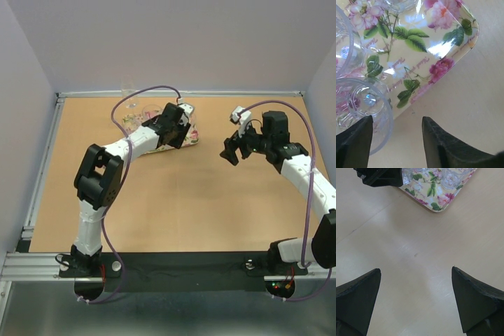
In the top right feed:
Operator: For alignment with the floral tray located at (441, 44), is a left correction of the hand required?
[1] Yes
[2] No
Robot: [2] No
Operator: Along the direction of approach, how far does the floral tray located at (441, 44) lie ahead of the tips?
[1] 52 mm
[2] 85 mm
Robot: [2] 85 mm
